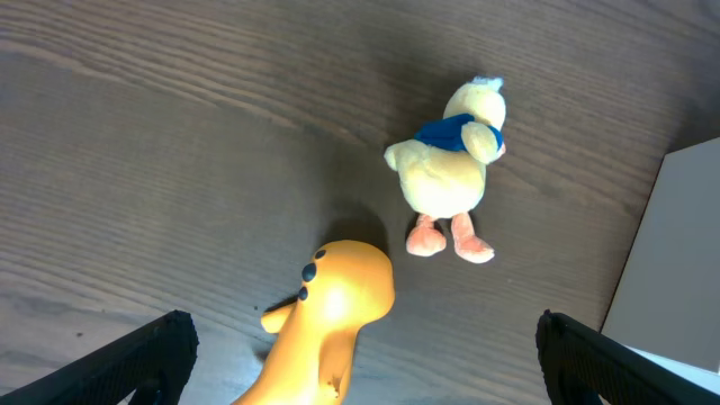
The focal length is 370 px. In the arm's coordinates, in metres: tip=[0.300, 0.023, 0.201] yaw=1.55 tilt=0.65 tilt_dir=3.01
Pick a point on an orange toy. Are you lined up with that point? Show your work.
Orange toy: pixel (345, 297)
Going straight down, the gripper lands at: (343, 295)
Gap right in the image ≈ 0.001 m
Gap up in the image ≈ -0.002 m
Image right, in the arm's axes = (cos(yaw), sin(yaw)) = (cos(1.55), sin(1.55)) = (0.021, 1.000)
Image up, in the arm's axes = (-sin(yaw), cos(yaw)) = (-1.000, 0.021)
Move = gap right · image right + gap up · image up = 0.001 · (0.021, 1.000) + (-0.002) · (-1.000, 0.021) = (0.002, 0.001) m
Target = tip + move = (0.300, 0.023) + (0.002, 0.001) = (0.302, 0.024) m
Distance to move = √(0.002² + 0.001²) = 0.002 m
Lined up (within 0.02 m)? 0.002 < 0.02, so yes
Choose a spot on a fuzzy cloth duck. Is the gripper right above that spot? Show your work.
Fuzzy cloth duck: pixel (439, 161)
Going straight down, the gripper lands at: (343, 295)
Gap right in the image ≈ 0.066 m
Gap up in the image ≈ 0.092 m
Image right, in the arm's axes = (cos(yaw), sin(yaw)) = (cos(1.55), sin(1.55)) = (0.021, 1.000)
Image up, in the arm's axes = (-sin(yaw), cos(yaw)) = (-1.000, 0.021)
Move = gap right · image right + gap up · image up = 0.066 · (0.021, 1.000) + 0.092 · (-1.000, 0.021) = (-0.091, 0.068) m
Target = tip + move = (0.300, 0.023) + (-0.091, 0.068) = (0.209, 0.091) m
Distance to move = √((-0.091)² + 0.068²) = 0.114 m
Lined up (within 0.02 m)? 0.114 ≥ 0.02, so no
